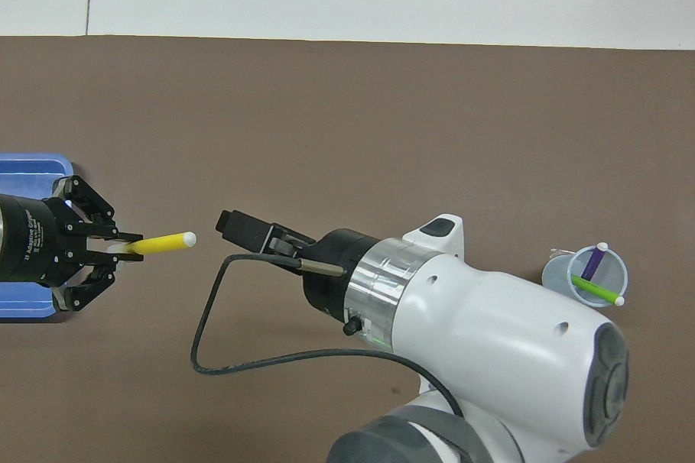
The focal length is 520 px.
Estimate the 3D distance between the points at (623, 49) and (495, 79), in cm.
23.9
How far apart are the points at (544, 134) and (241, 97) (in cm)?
53.8
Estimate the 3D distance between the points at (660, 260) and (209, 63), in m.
0.847
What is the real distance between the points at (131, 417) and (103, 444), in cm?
5.8
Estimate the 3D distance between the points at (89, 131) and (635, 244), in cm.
95.1
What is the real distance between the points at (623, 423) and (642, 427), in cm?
67.4
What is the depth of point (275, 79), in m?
0.929
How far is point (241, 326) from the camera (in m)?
0.859
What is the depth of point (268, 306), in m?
0.864
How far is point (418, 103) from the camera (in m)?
0.926
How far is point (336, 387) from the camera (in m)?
0.849
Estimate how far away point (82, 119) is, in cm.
89.9
